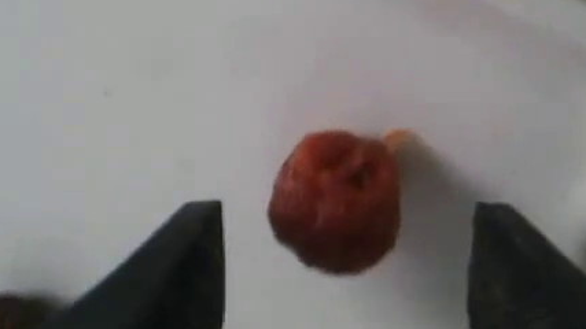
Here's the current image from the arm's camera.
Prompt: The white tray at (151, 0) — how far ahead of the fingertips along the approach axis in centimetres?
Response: 3.7

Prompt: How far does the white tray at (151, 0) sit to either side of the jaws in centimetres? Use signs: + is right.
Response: -4.2

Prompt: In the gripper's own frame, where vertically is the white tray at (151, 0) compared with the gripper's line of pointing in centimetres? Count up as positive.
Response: 3.6

